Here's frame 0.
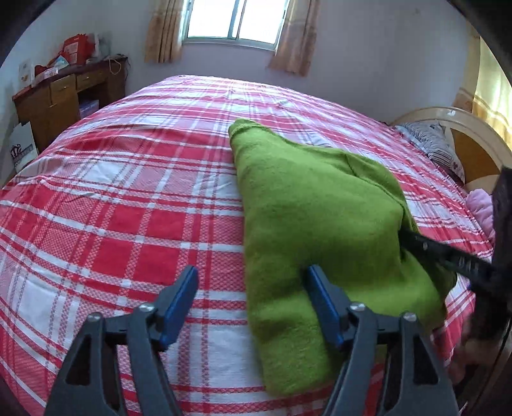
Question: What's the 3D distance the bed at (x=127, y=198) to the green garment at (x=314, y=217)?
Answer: roughly 16.1 centimetres

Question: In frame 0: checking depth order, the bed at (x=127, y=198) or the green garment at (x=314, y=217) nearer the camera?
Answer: the green garment

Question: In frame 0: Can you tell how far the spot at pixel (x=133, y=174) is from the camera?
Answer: roughly 18.0 centimetres

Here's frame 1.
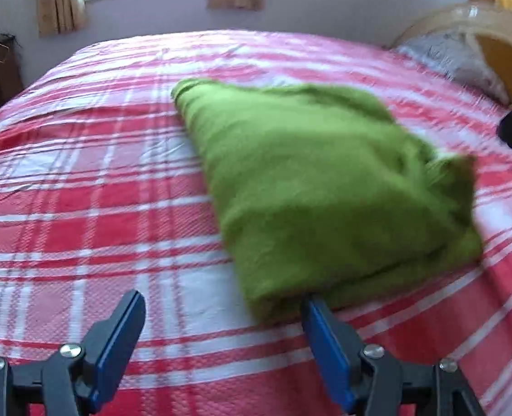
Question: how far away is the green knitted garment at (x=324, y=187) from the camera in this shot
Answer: roughly 14.5 centimetres

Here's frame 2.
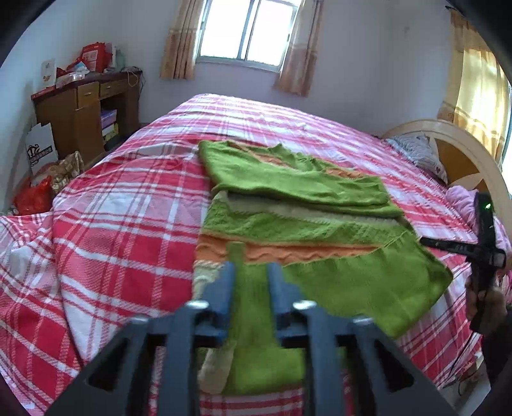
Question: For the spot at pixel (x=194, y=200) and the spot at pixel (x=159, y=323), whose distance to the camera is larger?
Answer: the spot at pixel (x=194, y=200)

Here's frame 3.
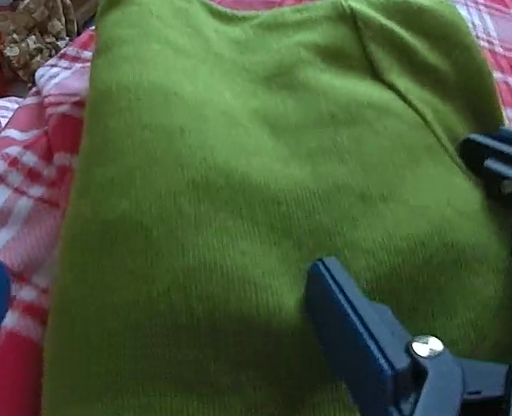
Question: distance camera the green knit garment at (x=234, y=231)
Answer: roughly 11.3 centimetres

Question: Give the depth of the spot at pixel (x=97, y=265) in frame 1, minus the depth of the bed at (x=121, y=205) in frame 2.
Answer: -4.7 centimetres

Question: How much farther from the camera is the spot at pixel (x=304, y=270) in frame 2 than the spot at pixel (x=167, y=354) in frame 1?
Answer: 6.2 centimetres

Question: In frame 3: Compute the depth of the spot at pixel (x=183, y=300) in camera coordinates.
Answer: roughly 10.4 centimetres

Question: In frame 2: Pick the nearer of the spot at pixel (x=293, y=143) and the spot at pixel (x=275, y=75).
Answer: the spot at pixel (x=293, y=143)

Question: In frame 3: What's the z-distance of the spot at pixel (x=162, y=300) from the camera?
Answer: roughly 10.4 centimetres

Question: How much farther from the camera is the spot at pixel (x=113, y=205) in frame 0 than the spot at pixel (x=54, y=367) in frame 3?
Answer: 4.1 centimetres

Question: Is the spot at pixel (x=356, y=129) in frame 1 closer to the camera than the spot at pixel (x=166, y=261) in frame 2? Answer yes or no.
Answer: no

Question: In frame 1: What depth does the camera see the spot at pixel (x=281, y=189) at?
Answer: roughly 14.6 centimetres

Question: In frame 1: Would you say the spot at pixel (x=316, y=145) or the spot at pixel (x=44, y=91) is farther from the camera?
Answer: the spot at pixel (x=44, y=91)

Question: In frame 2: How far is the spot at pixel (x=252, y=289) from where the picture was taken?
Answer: roughly 14.8 centimetres

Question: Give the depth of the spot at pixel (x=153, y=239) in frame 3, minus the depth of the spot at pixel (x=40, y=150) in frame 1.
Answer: -11.4 centimetres

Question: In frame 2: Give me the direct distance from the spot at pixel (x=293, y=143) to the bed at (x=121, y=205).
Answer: roughly 45.6 centimetres

